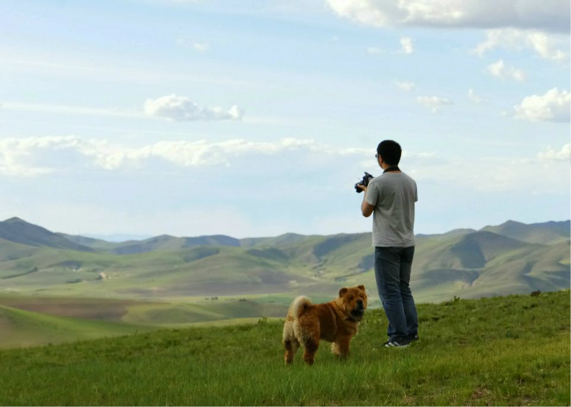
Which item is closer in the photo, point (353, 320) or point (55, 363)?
point (353, 320)

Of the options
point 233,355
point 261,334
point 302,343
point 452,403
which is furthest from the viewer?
point 261,334

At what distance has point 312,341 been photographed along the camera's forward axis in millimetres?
11820

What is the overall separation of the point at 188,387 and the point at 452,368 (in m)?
3.59

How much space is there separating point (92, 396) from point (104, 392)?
236 mm

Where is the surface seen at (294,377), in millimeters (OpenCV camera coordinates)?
(119, 2325, 10242)

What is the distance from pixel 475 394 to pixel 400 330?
4.20m

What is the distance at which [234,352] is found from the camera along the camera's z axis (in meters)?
16.9

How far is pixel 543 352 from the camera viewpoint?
36.7 ft

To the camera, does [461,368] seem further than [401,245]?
No

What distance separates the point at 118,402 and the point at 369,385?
3.38m

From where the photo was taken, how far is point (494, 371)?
996 centimetres

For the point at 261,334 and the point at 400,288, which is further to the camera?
the point at 261,334

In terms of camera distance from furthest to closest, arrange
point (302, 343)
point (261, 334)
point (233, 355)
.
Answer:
point (261, 334), point (233, 355), point (302, 343)

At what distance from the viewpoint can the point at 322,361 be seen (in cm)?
1246

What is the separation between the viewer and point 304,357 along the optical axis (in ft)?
39.2

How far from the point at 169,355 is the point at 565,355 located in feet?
32.4

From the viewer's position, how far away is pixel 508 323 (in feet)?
54.9

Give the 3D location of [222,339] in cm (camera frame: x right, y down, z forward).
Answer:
(-161, 349, 1961)

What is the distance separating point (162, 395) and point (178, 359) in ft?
19.8

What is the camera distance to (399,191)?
42.1 ft

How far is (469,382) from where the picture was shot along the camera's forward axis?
952 cm

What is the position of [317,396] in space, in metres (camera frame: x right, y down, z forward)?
(0.40, 2.39, 9.45)
